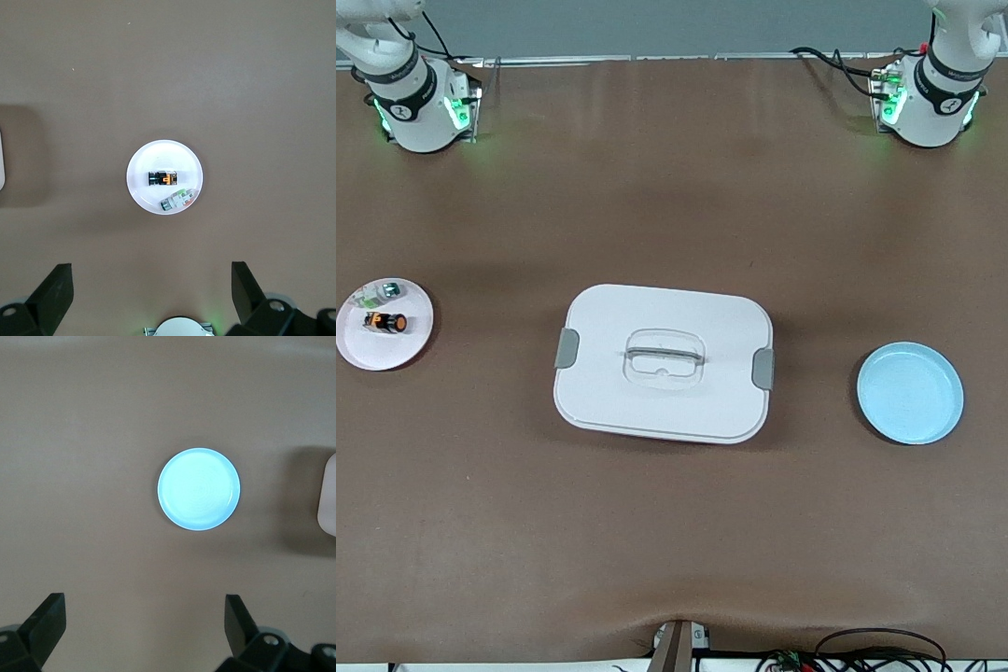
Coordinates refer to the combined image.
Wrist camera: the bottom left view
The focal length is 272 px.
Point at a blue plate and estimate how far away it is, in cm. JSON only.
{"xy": [199, 488], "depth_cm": 62.5}
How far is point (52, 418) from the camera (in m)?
0.608
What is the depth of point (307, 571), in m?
0.653
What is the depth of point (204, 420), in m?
0.612
